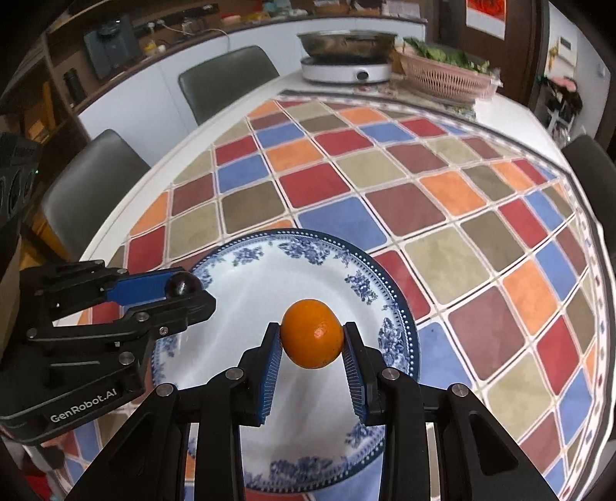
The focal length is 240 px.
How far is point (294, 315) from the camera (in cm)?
11.1
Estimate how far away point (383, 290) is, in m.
0.18
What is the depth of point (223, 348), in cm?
17.7
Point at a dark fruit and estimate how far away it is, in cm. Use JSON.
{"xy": [184, 283], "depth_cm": 13.8}
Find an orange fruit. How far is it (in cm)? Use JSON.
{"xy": [312, 333], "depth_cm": 10.5}
